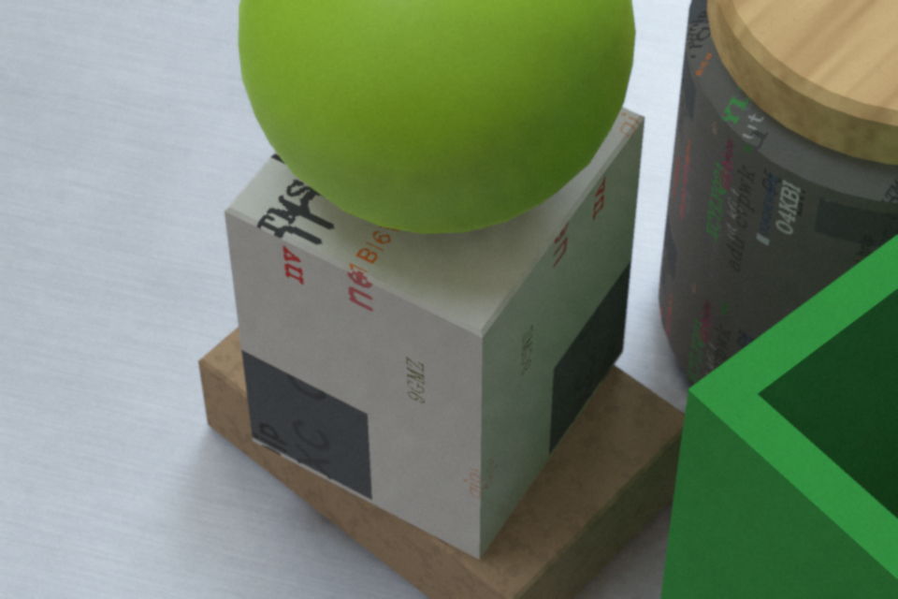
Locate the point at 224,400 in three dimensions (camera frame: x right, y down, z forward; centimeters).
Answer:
(-4.8, 2.2, 52.8)

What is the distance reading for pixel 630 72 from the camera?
427mm

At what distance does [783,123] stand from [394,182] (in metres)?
0.092

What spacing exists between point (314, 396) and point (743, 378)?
0.349 ft

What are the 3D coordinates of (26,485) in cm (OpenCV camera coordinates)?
(-9.3, 4.1, 53.6)

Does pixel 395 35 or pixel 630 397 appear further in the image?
pixel 630 397

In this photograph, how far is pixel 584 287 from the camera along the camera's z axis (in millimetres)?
475

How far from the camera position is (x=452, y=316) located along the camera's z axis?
1.422ft

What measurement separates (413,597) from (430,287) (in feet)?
0.344

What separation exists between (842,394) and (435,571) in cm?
11.1

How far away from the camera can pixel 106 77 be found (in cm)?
60.7

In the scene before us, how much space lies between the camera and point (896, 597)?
0.387 meters

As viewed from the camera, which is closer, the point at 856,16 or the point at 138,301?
the point at 856,16

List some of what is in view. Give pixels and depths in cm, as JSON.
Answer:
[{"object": "box", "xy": [432, 338], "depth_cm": 44.1}]

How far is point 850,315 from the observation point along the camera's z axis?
414mm

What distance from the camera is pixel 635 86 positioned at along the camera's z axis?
1.985 ft

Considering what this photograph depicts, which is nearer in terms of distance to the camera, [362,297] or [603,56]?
[603,56]

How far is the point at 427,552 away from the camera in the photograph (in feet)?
1.651
